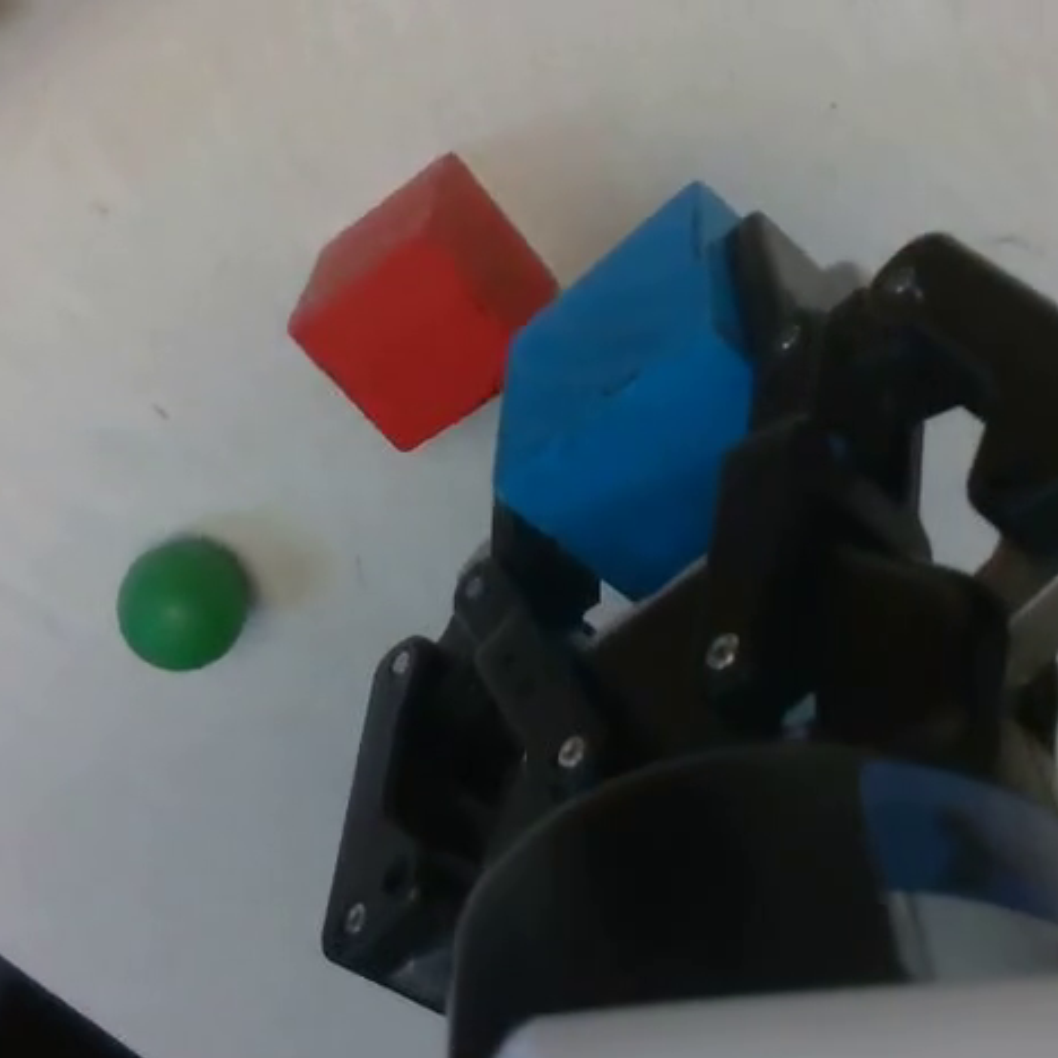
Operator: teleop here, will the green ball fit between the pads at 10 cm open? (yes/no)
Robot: yes
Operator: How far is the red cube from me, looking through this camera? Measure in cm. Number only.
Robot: 34.8
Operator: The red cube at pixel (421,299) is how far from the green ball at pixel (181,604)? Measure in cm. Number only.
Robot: 15.0
